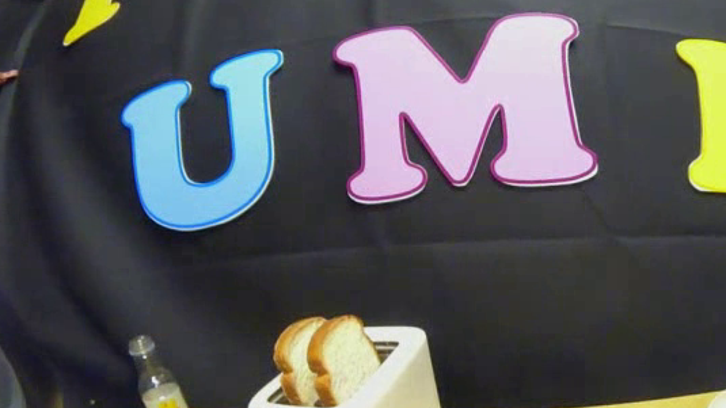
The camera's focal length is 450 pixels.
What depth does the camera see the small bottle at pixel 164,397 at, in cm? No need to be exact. 50 cm
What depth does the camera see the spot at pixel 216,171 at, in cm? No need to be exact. 66 cm
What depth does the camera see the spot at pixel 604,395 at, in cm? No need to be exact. 54 cm
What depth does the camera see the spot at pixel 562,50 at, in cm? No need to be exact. 56 cm
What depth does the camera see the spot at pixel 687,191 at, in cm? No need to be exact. 52 cm
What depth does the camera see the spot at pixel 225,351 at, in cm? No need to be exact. 67 cm
